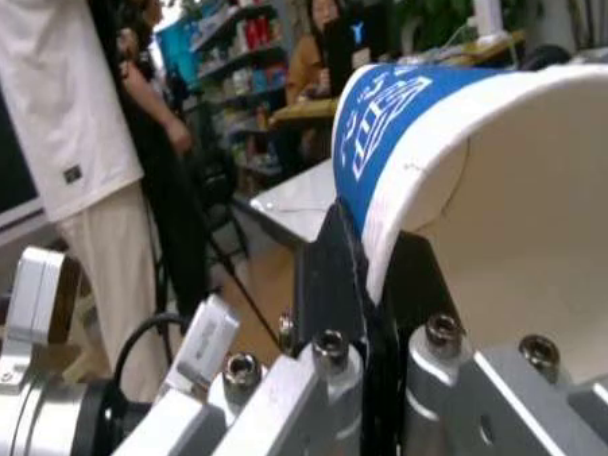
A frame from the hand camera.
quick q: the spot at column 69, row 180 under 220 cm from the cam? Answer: yes
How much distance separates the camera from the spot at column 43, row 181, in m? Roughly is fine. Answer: 1.25 m
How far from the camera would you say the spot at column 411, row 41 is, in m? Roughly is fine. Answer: 3.01 m
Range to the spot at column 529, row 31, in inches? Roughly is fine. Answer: 110 in
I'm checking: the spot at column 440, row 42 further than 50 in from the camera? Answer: yes
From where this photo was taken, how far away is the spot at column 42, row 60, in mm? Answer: 1187 mm
